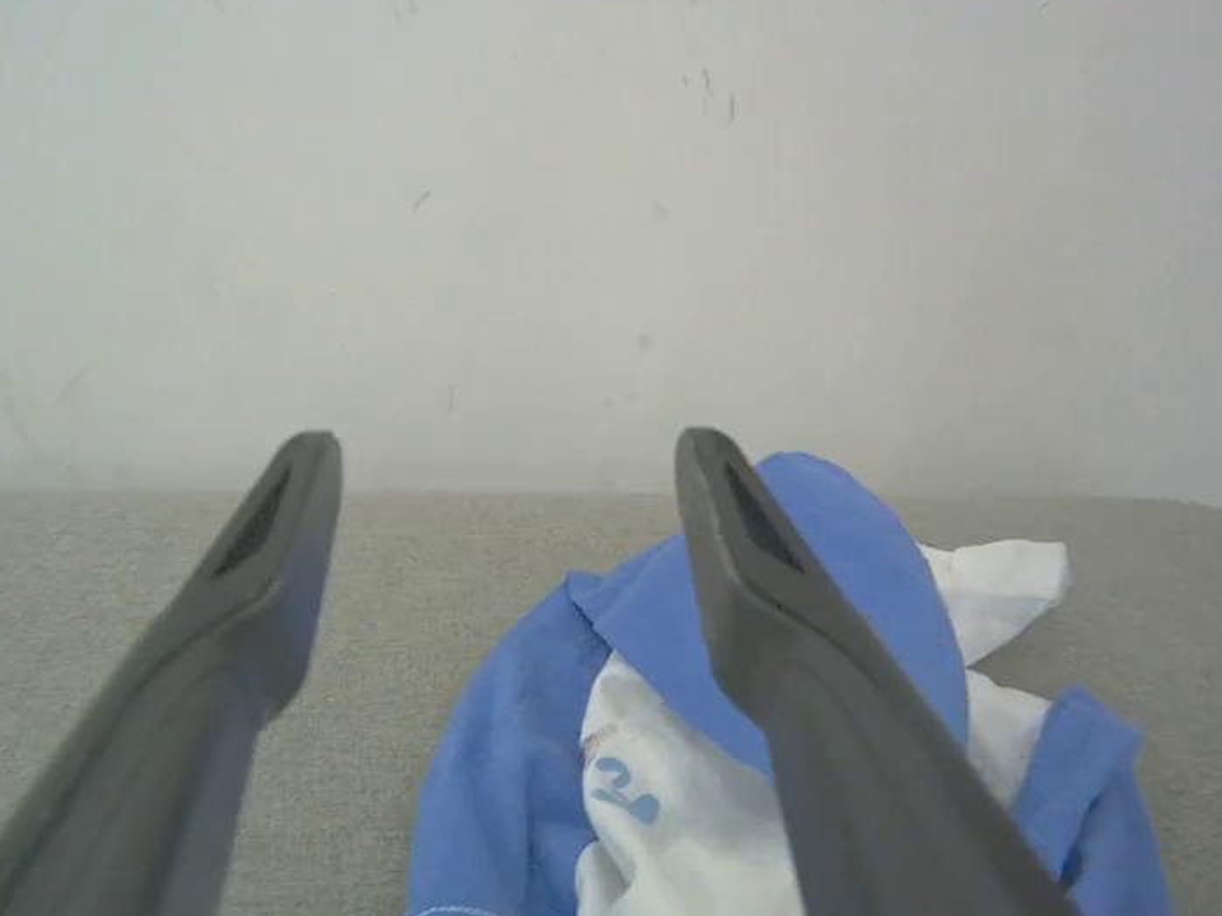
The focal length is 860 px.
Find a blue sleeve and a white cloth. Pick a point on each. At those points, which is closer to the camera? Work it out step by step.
Blue sleeve: pixel (502, 831), depth ~ 22.1 cm
White cloth: pixel (689, 897), depth ~ 19.2 cm
Compare the depths: 19.2 < 22.1
Closer: white cloth
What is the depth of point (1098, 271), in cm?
61.9
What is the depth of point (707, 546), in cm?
8.8
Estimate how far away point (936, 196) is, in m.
0.568
